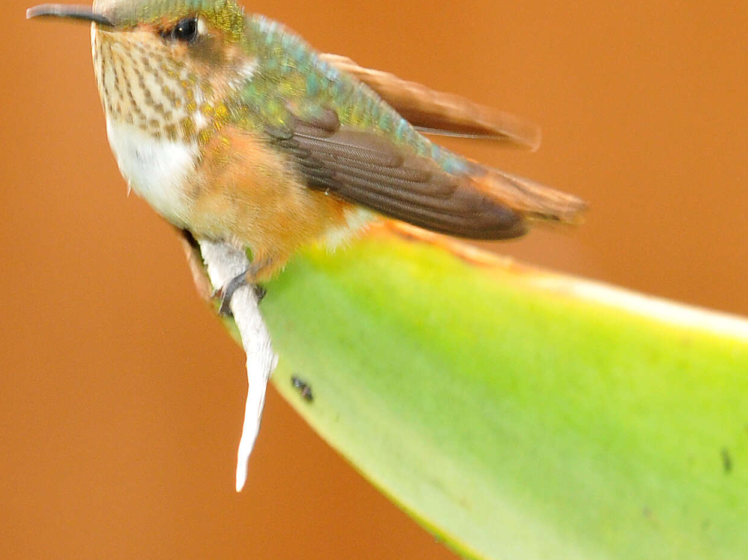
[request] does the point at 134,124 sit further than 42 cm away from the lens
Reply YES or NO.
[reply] NO
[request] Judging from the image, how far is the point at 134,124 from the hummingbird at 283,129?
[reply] 1.9 cm
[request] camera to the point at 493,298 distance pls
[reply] 12.3 cm
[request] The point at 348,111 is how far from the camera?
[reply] 17.9 cm
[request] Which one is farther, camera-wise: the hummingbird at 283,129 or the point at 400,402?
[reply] the hummingbird at 283,129
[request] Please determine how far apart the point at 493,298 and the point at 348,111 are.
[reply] 6.0 cm
